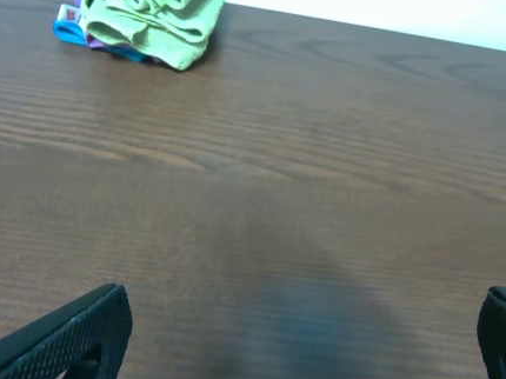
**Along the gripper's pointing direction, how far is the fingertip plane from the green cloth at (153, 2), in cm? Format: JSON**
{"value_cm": 32.9}

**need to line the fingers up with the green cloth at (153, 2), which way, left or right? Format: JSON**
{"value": "left"}

